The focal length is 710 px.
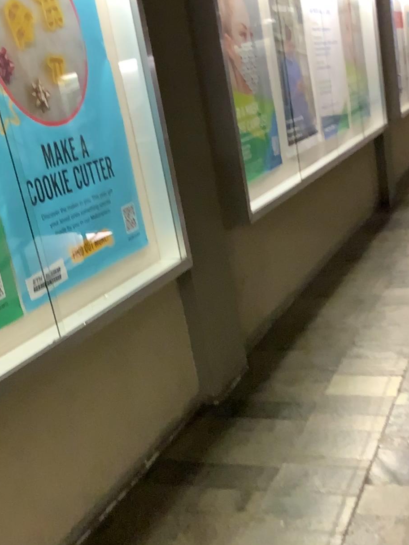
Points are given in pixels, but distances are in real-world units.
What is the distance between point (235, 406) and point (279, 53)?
94.5 inches

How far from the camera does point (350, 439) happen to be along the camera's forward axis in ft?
9.34

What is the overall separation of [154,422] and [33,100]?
1402 mm

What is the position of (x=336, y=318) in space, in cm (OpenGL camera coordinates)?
(78, -28, -423)

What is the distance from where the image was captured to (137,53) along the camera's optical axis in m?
2.92

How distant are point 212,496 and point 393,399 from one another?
1001 mm

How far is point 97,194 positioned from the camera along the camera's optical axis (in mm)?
2653

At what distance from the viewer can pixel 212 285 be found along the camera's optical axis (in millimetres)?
3383

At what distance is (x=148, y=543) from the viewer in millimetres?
2391

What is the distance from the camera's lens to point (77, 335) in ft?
7.96

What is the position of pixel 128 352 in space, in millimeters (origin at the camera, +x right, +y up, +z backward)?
(-306, -320, -2834)

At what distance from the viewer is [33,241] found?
232 centimetres

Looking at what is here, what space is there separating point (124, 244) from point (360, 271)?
8.59ft

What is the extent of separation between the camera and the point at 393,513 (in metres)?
2.31

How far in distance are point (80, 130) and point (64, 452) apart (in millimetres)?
1158

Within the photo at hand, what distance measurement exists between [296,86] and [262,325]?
5.64 feet

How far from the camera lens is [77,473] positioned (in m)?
2.50

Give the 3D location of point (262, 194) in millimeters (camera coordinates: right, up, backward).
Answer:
(334, 448, -4160)
